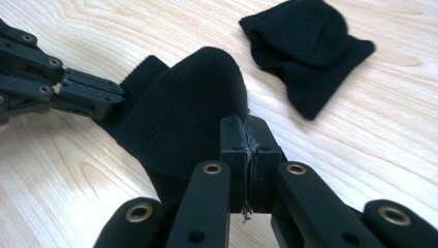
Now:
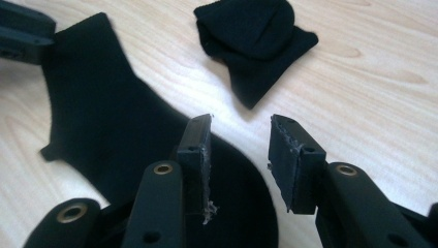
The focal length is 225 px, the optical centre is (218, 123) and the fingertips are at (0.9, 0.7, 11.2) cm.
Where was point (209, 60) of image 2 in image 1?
[257, 70]
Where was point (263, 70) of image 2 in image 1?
[323, 79]
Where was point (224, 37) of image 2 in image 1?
[280, 45]
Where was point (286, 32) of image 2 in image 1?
[343, 40]
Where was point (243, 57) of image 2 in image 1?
[302, 65]
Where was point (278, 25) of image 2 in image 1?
[332, 34]
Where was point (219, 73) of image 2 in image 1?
[270, 84]
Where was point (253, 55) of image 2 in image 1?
[313, 63]
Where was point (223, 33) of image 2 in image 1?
[279, 41]
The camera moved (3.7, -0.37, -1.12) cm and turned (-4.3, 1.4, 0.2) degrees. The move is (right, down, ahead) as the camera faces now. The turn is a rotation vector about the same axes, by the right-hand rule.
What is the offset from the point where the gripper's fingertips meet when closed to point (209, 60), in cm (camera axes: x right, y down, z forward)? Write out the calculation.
In image 1: (257, 70)
Lens distortion: small
Corrected for the turn = (257, 70) rotated by (4.3, -1.4, -0.2) degrees = (252, 52)
Disparity in x = 252 − 209 = 43 px
Pixels from centre = 252 − 218 = 34 px
Depth = (focal length × move right − pixels from centre × move ahead) ÷ disparity = (225 × 3.7 − 34 × (-1.12)) ÷ 43 = (832.5 − (-38.08)) ÷ 43 = 870.58 ÷ 43 = 20.2 cm
Right of the camera = (x − centre x) × depth ÷ focal length = (209 − 218) × 20.2 ÷ 225 = -0.8 cm
Down from the camera = (y − centre y) × depth ÷ focal length = (60 − 123) × 20.2 ÷ 225 = -5.7 cm
From the fingertips = (right, down, depth) − fingertips = (-0.8, -5.7, 20.2) − (0.9, 0.7, 11.2) = (-1.7, -6.4, 9.0) cm
Between the fingers? no
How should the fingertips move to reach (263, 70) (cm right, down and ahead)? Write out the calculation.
In image 1: (323, 79)
Lens distortion: small
Corrected for the turn = (323, 79) rotated by (4.3, -1.4, -0.2) degrees = (318, 61)
Disparity in x = 318 − 263 = 55 px
Pixels from centre = 318 − 218 = 100 px
Depth = (focal length × move right − pixels from centre × move ahead) ÷ disparity = (225 × 3.7 − 100 × (-1.12)) ÷ 55 = (832.5 − (-112)) ÷ 55 = 944.5 ÷ 55 = 17.2 cm
Right of the camera = (x − centre x) × depth ÷ focal length = (263 − 218) × 17.2 ÷ 225 = 3.4 cm
Down from the camera = (y − centre y) × depth ÷ focal length = (70 − 123) × 17.2 ÷ 225 = -4.1 cm
From the fingertips = (right, down, depth) − fingertips = (3.4, -4.1, 17.2) − (0.9, 0.7, 11.2) = (2.5, -4.8, 6.0) cm
Between the fingers? no
